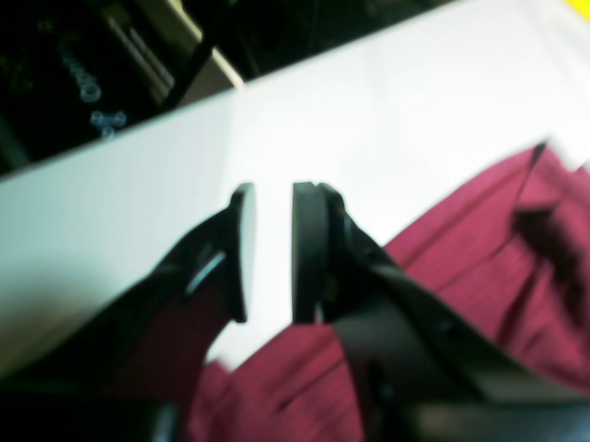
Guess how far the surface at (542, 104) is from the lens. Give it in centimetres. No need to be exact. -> 40 centimetres.
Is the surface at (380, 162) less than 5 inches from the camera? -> No.
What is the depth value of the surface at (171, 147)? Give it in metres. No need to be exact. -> 0.21 metres.
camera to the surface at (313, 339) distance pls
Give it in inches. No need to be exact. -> 7 inches.
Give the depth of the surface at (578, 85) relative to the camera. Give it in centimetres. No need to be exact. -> 46 centimetres.
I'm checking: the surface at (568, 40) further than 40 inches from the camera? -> No.
